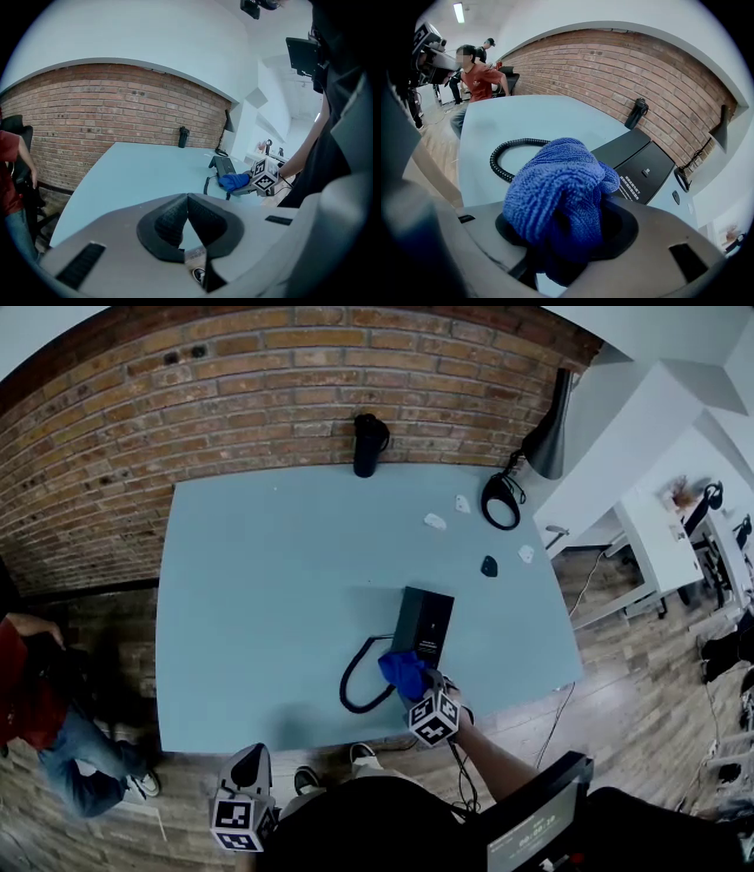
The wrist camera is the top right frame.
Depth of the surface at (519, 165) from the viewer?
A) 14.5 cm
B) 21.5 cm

A

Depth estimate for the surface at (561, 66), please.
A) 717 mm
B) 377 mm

A

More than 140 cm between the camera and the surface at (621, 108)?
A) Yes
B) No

B

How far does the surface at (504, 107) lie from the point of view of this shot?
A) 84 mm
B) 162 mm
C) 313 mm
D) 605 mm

C

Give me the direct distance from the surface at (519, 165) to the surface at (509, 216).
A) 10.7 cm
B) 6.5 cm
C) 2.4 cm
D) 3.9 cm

A

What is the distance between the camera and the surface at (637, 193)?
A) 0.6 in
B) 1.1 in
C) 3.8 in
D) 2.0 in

C

